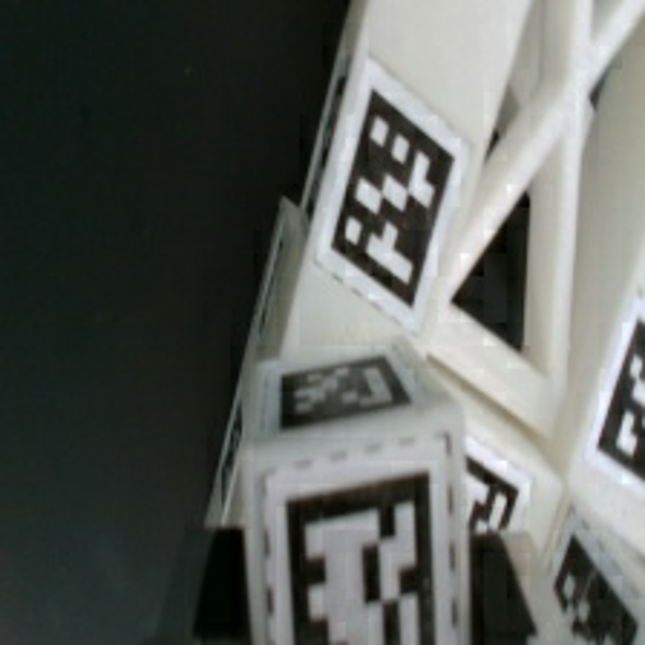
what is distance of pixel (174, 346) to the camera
About 19.5 cm.
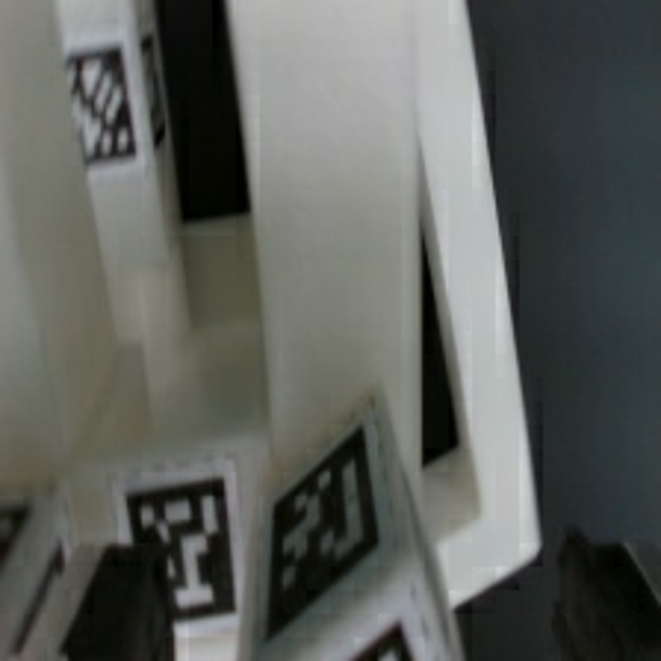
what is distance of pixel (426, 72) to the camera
About 15.0 cm.
